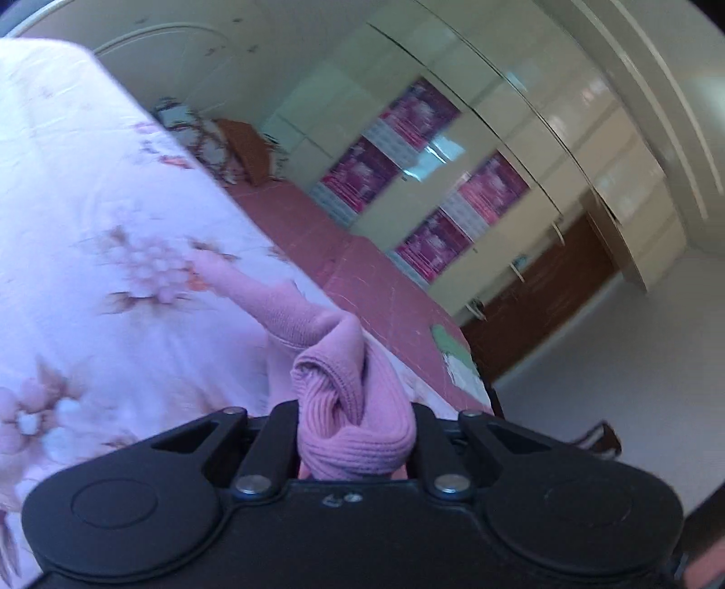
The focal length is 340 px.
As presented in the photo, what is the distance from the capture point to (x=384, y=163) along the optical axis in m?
2.18

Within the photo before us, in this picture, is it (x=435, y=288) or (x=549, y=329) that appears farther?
(x=549, y=329)

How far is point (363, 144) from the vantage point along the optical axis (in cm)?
212.3

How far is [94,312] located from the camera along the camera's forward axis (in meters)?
0.17

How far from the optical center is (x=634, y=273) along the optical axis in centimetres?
241.9

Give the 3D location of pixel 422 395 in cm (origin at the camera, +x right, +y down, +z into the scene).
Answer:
(9.1, 11.1, 43.4)

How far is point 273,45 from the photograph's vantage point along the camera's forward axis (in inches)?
48.60

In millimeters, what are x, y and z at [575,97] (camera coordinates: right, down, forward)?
(1634, -1579, 1724)

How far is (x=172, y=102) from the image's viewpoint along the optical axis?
3.117ft

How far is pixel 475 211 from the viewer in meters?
2.27

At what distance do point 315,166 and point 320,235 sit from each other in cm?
93.6

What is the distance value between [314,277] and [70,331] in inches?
41.32

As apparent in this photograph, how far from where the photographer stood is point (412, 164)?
216.0cm

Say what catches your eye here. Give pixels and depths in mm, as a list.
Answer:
- floral sheet (91, 271): 187 mm

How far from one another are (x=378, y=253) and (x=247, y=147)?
0.91 metres

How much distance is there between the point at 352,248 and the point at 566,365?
2474mm

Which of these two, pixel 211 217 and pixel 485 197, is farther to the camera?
pixel 485 197
